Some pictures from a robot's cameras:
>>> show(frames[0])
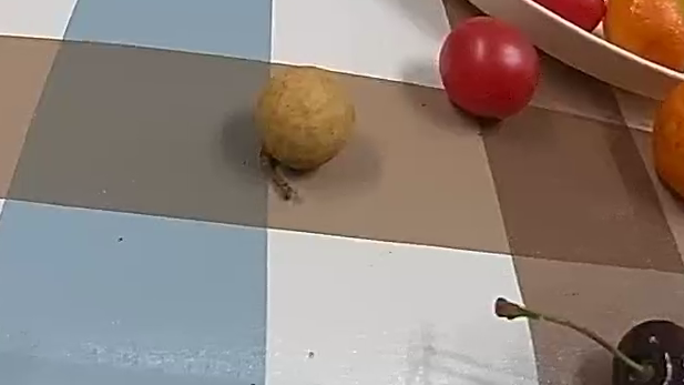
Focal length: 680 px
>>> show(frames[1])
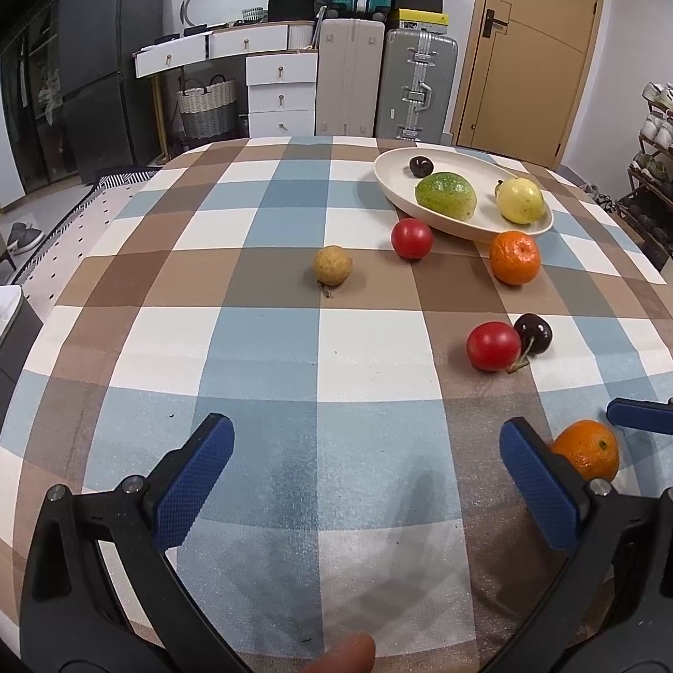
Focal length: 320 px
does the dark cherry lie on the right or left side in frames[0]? Right
